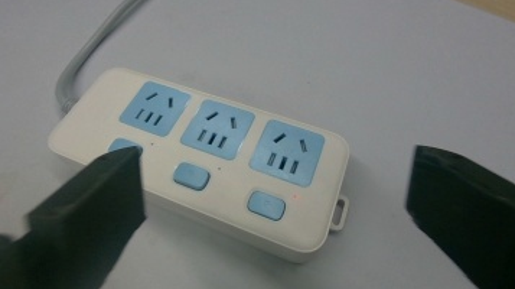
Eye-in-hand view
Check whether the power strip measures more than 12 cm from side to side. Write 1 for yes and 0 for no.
0
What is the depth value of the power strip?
about 16.6 cm
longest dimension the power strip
about 17.4 cm
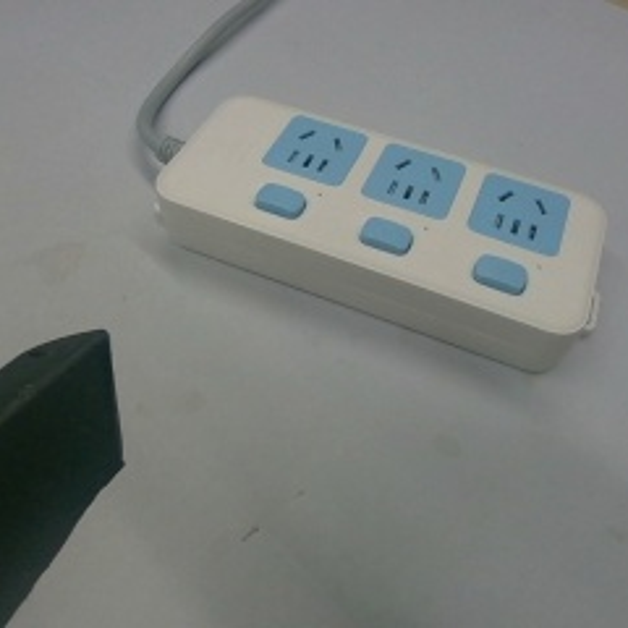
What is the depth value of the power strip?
about 20.4 cm
